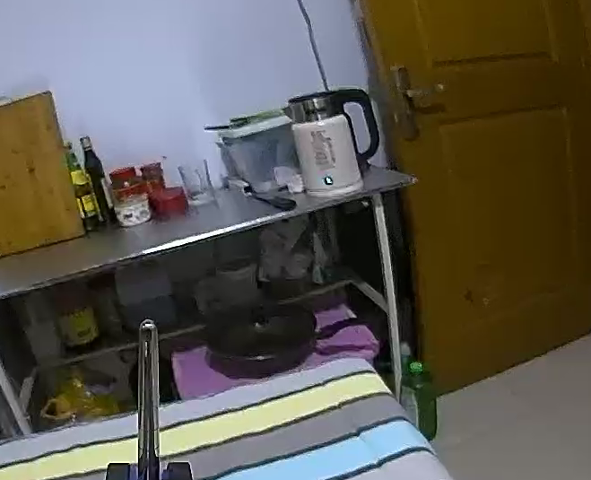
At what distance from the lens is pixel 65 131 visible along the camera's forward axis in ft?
4.909

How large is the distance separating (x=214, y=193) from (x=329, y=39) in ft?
2.043

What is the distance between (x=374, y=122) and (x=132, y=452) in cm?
98.0

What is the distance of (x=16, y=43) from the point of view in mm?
1404

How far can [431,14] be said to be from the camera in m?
1.383

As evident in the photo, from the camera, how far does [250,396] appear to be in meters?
0.599

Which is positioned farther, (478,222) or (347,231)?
(347,231)

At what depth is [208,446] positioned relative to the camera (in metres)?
0.518

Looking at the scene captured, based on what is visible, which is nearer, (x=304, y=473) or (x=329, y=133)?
(x=304, y=473)

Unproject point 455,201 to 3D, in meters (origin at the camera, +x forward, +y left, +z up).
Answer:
(1.518, -0.454, 0.119)

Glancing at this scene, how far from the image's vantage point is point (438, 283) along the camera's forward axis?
155.6 cm

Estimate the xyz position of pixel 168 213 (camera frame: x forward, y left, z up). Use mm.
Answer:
(1501, 348, 77)

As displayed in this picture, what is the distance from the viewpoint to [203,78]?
1.587 metres

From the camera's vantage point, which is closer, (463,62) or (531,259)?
(463,62)

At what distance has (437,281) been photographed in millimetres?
1553

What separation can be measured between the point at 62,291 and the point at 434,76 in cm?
119.4

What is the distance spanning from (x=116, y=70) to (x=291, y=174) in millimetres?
594

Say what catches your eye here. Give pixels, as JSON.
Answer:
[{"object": "thin silver utensil", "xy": [148, 396]}]
